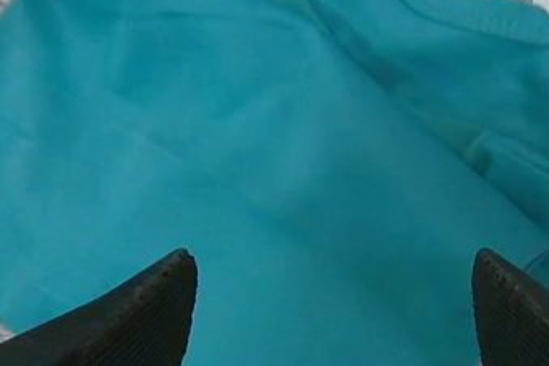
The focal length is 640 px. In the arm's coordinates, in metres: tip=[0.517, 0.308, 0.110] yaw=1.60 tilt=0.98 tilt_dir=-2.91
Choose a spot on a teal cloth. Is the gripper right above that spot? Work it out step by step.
Teal cloth: pixel (216, 73)
Spot straight below the gripper: (386, 254)
Offset right in the image ~ -0.067 m
Offset up in the image ~ 0.065 m
Image right, in the arm's axes = (cos(yaw), sin(yaw)) = (cos(1.60), sin(1.60)) = (-0.029, 1.000)
Image up, in the arm's axes = (-sin(yaw), cos(yaw)) = (-1.000, -0.029)
Move = offset right * image right + offset up * image up = -0.067 * (-0.029, 1.000) + 0.065 * (-1.000, -0.029) = (-0.063, -0.069) m
Goal = tip + move = (0.517, 0.308) + (-0.063, -0.069) = (0.454, 0.239) m
Distance to move = sqrt((-0.063)**2 + (-0.069)**2) = 0.093 m
Lined up (within 0.02 m)? 0.093 >= 0.02, so no
